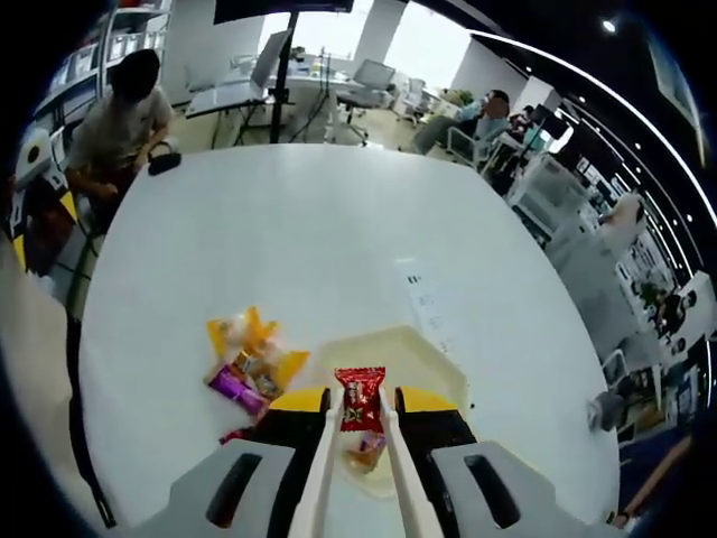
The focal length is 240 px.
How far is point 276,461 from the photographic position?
46mm

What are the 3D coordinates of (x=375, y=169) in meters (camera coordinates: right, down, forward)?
(0.033, -0.283, 0.587)

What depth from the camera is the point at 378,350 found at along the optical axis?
29.4cm

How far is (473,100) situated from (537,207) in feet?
8.84

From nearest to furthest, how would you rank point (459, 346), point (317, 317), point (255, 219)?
point (317, 317) → point (459, 346) → point (255, 219)

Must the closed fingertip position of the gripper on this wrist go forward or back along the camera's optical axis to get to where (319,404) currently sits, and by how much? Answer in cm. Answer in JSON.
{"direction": "back", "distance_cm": 4.3}

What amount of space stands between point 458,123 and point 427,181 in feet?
5.94

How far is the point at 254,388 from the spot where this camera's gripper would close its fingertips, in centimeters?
18.3

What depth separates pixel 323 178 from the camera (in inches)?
19.62

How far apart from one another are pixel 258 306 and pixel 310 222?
0.604ft

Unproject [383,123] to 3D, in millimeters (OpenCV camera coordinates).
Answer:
(308, -2315, 3062)

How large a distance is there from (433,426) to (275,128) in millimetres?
988

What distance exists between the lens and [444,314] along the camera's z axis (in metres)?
0.37

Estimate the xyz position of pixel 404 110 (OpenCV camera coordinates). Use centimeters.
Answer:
(73.3, -292.2, 339.0)

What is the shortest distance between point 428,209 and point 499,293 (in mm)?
256

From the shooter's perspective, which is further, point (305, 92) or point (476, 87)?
point (476, 87)

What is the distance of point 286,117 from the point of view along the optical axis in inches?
92.74

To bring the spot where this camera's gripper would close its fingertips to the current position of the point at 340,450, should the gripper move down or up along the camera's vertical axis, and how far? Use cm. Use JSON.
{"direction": "down", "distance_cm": 13.9}

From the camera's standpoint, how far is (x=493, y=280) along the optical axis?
459 millimetres

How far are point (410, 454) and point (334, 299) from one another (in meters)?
0.28

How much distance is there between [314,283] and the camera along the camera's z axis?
0.34 meters

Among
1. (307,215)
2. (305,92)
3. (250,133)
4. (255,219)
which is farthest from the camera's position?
(250,133)

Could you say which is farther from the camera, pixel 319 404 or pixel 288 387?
pixel 288 387

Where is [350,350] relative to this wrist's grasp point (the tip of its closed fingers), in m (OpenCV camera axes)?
(-0.028, 0.036, 0.150)

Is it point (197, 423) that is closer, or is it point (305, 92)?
point (197, 423)

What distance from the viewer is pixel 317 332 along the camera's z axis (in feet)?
0.97

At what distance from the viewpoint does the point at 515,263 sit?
52.9 cm
